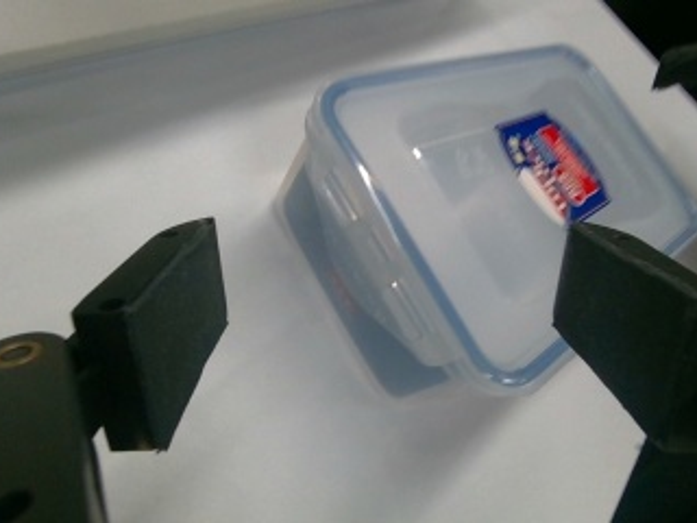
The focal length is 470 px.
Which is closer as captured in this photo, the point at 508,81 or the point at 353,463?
the point at 353,463

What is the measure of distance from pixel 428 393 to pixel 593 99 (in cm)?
17.0

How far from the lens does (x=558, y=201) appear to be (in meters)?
0.187

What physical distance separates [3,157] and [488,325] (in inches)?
7.04

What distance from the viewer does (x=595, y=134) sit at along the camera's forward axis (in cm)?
22.4

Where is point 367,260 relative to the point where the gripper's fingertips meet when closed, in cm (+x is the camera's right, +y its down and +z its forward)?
(-0.1, 0.4, 5.0)

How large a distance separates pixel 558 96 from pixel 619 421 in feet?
0.561

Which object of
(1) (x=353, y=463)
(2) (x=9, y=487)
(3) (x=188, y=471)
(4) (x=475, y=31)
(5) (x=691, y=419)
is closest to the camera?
(2) (x=9, y=487)

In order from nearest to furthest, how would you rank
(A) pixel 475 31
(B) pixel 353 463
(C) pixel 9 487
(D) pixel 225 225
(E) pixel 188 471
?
(C) pixel 9 487 → (E) pixel 188 471 → (B) pixel 353 463 → (D) pixel 225 225 → (A) pixel 475 31

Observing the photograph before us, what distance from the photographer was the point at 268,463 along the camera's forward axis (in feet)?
0.541

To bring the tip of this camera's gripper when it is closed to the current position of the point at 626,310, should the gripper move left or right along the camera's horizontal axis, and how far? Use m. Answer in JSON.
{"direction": "right", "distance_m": 0.044}

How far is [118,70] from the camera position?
20.7 cm

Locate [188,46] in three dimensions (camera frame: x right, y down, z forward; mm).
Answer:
(-77, -104, 229)

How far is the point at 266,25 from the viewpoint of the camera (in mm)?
258

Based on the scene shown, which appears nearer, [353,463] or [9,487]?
[9,487]

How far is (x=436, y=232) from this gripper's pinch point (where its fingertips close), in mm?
50

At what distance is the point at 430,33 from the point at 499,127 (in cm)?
17.0

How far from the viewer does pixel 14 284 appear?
15.6 centimetres

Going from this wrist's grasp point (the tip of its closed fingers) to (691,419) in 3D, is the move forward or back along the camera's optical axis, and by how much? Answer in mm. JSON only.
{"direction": "back", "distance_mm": 32}

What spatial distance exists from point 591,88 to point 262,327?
0.674 feet

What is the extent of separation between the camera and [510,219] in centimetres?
17.0

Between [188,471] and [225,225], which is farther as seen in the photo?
[225,225]

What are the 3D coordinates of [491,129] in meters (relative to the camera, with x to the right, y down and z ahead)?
(0.057, -0.053, 0.187)

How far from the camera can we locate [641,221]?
0.210 m

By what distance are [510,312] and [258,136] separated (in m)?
0.142

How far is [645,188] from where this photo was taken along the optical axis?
22.4 cm

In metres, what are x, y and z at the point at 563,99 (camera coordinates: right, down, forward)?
(0.103, -0.078, 0.223)
